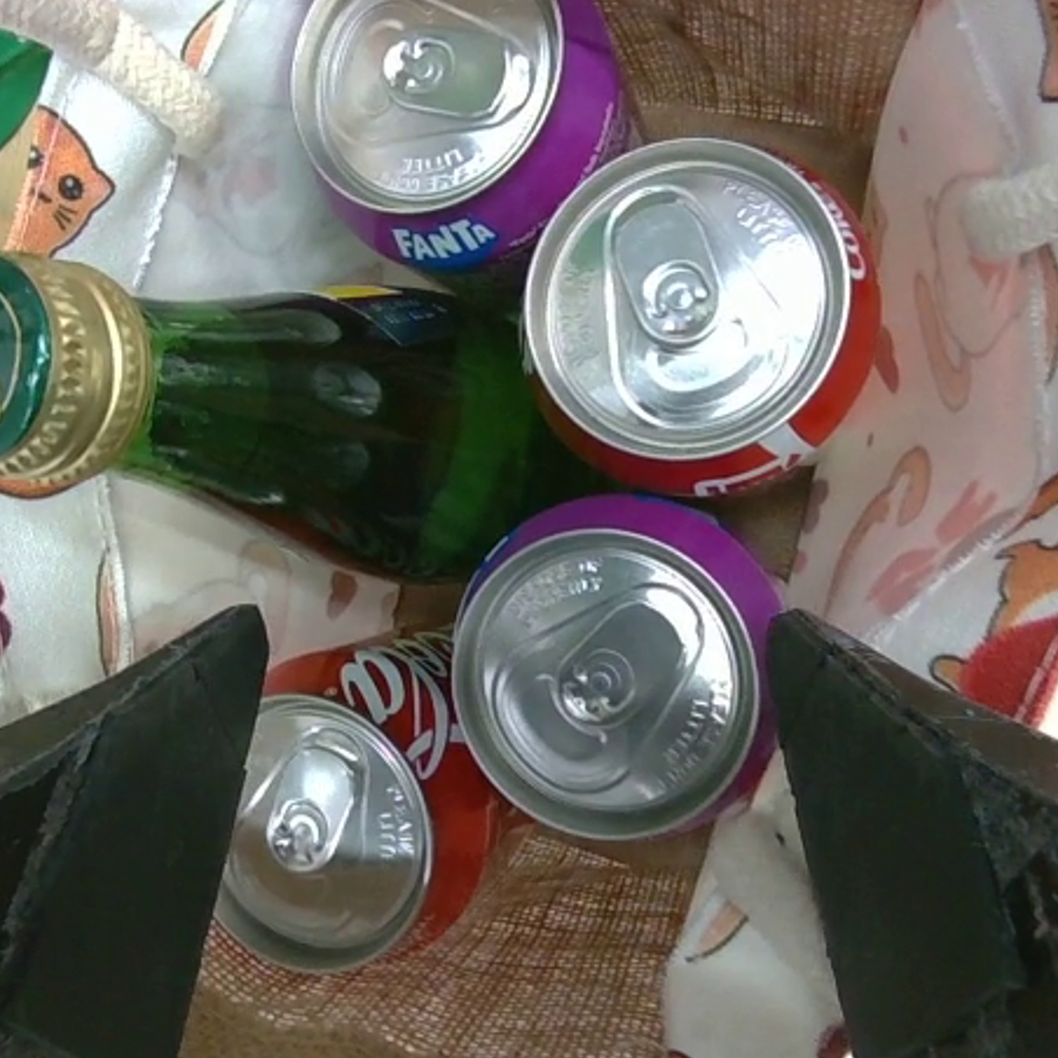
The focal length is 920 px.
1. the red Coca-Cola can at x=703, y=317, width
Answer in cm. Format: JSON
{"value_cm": 6.0}
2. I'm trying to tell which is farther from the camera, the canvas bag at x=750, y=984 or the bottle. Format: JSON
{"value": "bottle"}
